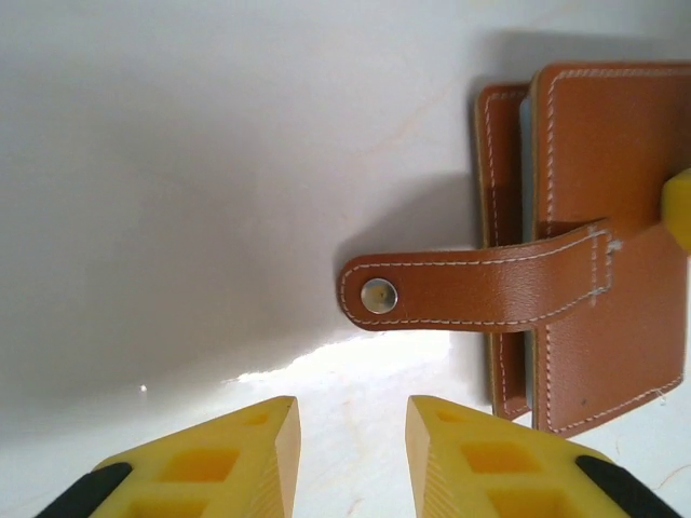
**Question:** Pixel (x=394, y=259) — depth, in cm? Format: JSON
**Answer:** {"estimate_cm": 11.2}

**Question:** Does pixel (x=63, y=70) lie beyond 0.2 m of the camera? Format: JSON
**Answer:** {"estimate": false}

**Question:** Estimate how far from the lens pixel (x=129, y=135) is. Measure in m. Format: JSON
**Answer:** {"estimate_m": 0.095}

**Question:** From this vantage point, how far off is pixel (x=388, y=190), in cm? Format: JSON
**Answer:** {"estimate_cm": 11.8}

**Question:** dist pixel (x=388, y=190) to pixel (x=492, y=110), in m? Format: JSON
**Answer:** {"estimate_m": 0.036}

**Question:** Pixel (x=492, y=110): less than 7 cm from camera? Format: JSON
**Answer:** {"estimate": false}

